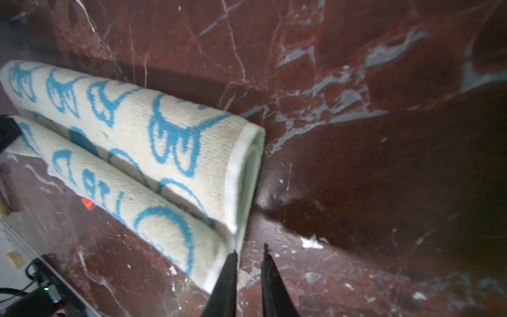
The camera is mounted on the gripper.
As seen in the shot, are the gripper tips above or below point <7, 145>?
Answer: below
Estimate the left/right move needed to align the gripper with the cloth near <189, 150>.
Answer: left by 2.8 centimetres
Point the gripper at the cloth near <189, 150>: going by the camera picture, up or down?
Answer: up
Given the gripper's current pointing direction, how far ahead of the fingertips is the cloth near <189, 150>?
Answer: 2.0 centimetres
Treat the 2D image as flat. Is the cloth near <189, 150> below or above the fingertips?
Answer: above
